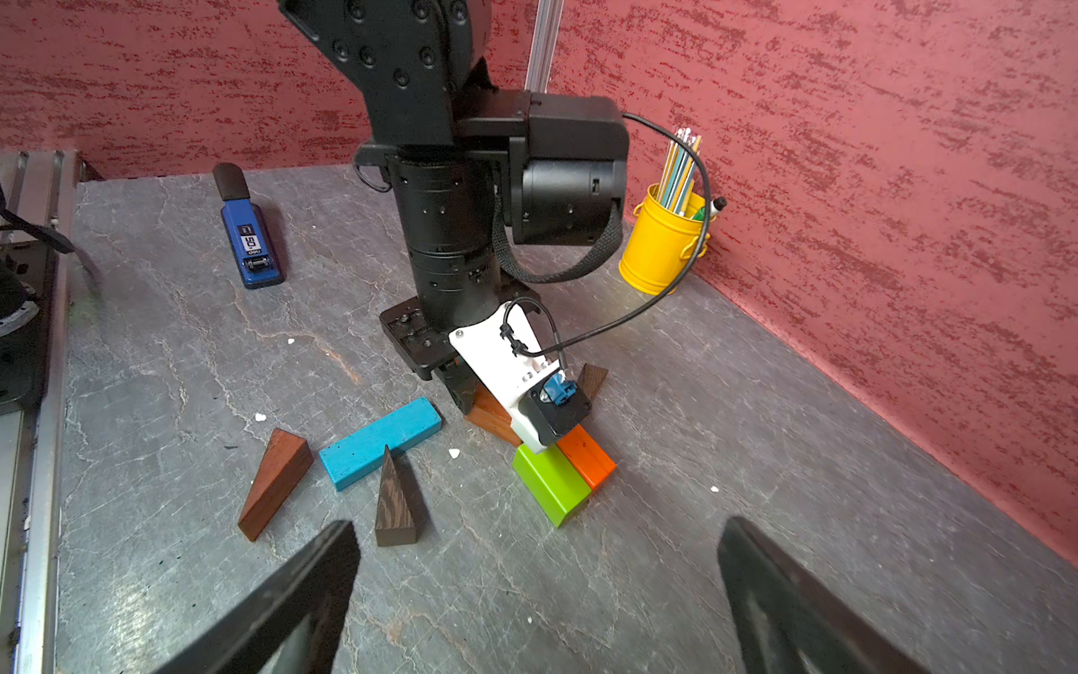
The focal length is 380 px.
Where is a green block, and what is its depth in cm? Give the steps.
Position in the image: (548, 473)
Endpoints: (531, 492), (570, 462)
Size in the image = sqrt((570 - 531)**2 + (492 - 462)**2) = 49 px
Physical size ~ 3.8 cm
Distance = focal length * physical size / size in the image = 380 * 3.8 / 49 = 29.5 cm
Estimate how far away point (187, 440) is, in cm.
28.5
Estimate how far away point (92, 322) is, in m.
0.33
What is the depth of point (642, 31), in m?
0.61
